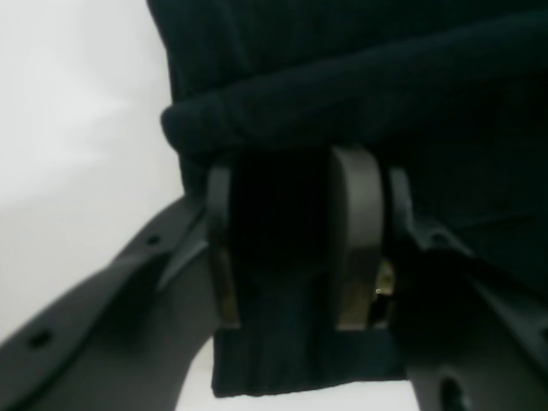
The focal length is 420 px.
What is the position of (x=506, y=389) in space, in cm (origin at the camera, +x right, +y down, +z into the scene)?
(3.4, 2.7, 5.9)

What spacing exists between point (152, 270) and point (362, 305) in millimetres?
46

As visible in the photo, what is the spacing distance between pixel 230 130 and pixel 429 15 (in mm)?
62

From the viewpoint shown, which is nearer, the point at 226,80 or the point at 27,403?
the point at 27,403

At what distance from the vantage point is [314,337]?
0.133m

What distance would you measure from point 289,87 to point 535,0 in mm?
71

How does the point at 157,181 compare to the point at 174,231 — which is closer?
the point at 174,231

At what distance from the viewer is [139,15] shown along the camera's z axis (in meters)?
0.124

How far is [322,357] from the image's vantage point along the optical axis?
5.29 inches

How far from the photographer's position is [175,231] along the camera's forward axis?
0.092m

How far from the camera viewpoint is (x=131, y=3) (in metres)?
0.124

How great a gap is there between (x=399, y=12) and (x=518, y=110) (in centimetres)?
4.2

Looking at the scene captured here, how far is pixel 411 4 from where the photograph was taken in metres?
0.109

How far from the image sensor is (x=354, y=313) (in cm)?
9.5

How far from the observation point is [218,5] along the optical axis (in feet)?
0.352

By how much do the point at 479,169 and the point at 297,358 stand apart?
0.080 metres

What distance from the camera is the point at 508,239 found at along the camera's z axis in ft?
0.404

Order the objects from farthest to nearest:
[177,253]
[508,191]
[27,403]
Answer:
1. [508,191]
2. [177,253]
3. [27,403]

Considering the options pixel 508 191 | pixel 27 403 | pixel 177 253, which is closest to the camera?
pixel 27 403

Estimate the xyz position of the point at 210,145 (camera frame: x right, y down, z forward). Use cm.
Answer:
(-1.6, -1.6, 11.2)

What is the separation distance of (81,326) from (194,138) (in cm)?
6.1

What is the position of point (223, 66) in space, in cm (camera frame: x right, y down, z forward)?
(-1.3, -3.7, 11.2)
